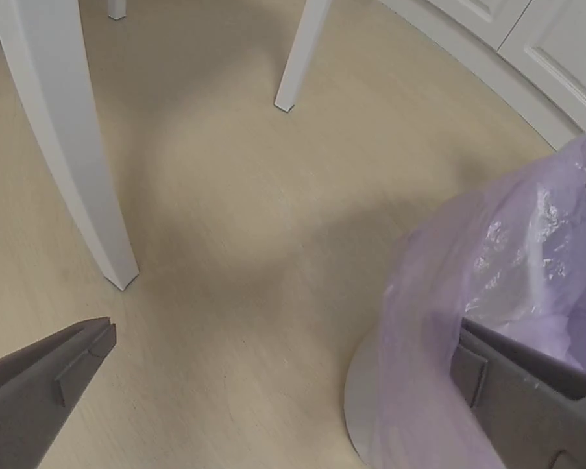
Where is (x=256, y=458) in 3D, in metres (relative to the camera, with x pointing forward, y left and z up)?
(0.275, 0.027, -0.198)

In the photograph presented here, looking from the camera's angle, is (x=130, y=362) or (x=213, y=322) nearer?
(x=130, y=362)

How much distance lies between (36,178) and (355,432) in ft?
1.39

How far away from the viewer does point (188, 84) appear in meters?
0.45

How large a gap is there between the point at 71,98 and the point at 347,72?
0.56 meters

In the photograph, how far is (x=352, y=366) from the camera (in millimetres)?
336

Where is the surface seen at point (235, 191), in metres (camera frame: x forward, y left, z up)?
(0.389, 0.068, 0.049)

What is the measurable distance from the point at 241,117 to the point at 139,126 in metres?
0.14

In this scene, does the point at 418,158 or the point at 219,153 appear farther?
the point at 418,158

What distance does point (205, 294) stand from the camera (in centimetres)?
32.7

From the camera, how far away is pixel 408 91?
0.60 m

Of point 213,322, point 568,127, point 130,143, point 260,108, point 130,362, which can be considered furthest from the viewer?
point 568,127

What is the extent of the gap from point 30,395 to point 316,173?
407mm

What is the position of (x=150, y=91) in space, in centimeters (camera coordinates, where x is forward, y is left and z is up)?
(42.2, 20.4, 20.0)

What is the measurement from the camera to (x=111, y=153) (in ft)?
1.18

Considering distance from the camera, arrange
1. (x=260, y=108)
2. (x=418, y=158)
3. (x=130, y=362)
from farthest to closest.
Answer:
(x=418, y=158), (x=260, y=108), (x=130, y=362)

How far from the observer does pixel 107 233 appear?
209 millimetres

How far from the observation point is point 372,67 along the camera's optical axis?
61.6 cm

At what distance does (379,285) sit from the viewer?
0.39 m

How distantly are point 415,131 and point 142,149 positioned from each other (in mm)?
440

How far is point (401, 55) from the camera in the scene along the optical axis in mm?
678

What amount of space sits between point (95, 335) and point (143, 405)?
0.23m

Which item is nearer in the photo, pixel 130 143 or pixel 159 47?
pixel 130 143
